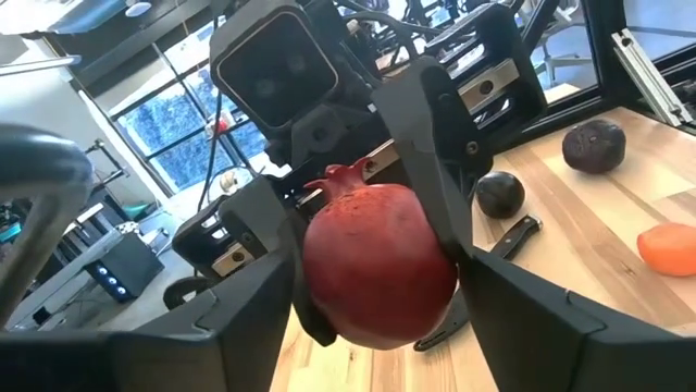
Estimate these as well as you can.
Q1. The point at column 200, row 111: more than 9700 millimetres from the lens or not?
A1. No

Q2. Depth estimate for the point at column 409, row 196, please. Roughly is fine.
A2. 11 centimetres

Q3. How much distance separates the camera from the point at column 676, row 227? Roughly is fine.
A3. 28 centimetres

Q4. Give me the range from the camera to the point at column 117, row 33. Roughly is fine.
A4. 370 centimetres

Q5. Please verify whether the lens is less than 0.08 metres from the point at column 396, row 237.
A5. No

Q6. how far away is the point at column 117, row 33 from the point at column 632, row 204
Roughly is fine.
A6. 467 centimetres

